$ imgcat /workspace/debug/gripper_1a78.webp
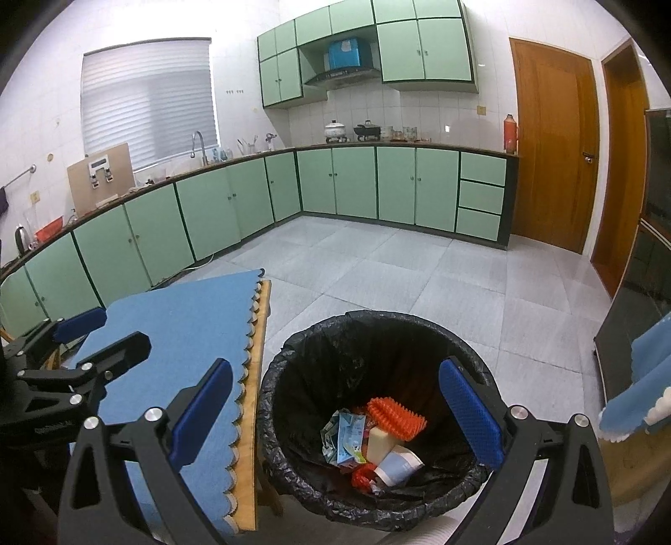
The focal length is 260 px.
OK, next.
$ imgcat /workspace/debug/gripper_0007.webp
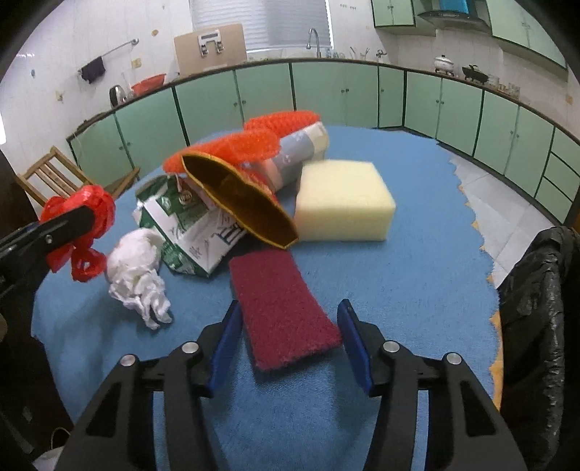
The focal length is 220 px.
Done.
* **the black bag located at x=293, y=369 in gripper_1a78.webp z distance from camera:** 1.2 feet
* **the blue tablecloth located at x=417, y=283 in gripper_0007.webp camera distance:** 0.4 feet
